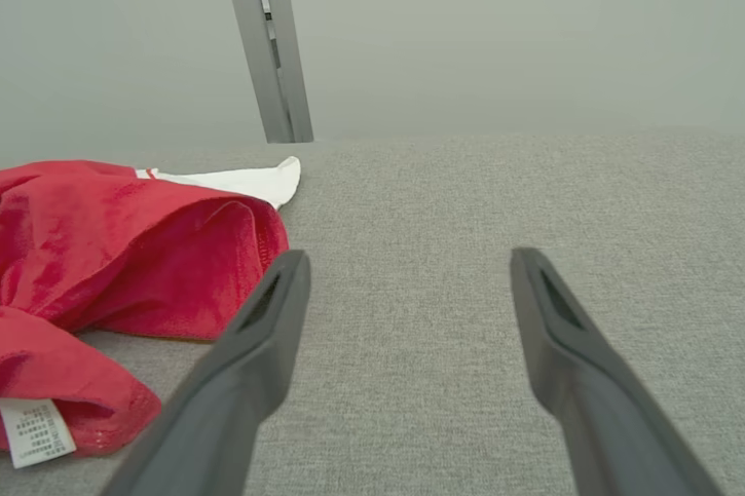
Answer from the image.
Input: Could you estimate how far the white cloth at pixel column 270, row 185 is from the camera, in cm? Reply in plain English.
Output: Along the camera's viewing axis, the white cloth at pixel column 270, row 185 is 37.2 cm out.
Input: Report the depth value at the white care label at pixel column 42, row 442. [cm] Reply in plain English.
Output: Relative to the camera, the white care label at pixel column 42, row 442 sits at a depth of 20.3 cm.
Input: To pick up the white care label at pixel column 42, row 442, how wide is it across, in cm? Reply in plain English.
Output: The white care label at pixel column 42, row 442 has a width of 2.4 cm.
